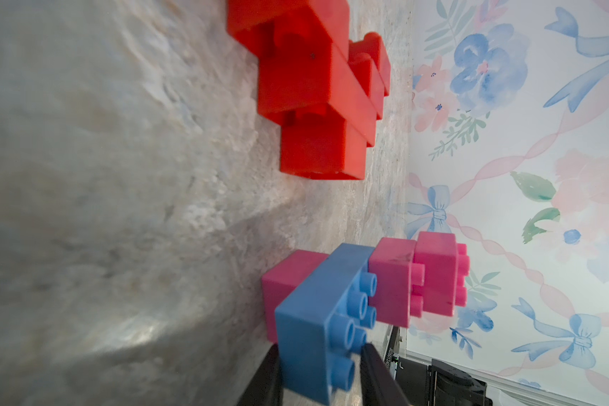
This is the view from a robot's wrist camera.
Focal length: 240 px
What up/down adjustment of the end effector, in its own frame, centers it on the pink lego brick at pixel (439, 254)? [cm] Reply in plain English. The TCP, moving up or down in gripper coordinates to center on the pink lego brick at pixel (439, 254), needs to go 2.4 cm up.
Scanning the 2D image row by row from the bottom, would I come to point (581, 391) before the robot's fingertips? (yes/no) Yes.
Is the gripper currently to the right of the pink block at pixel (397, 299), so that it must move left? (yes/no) no
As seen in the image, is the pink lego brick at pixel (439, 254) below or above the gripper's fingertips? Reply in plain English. In the image, the pink lego brick at pixel (439, 254) is above the gripper's fingertips.
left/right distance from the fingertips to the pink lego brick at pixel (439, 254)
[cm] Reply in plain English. Compared with the fingertips, the pink lego brick at pixel (439, 254) sits off to the side by 5.4 cm right.
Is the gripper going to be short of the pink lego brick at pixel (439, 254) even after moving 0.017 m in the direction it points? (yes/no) yes
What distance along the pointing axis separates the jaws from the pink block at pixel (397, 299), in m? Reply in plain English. The approach depth from the fingertips to the pink block at pixel (397, 299) is about 0.019 m.
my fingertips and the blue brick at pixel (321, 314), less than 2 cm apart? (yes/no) no
